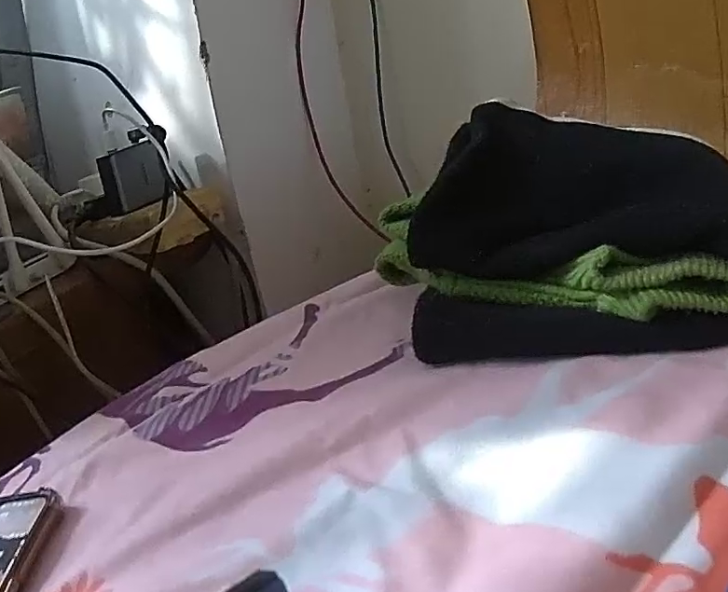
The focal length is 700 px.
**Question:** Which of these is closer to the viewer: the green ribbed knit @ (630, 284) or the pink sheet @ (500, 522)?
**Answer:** the pink sheet

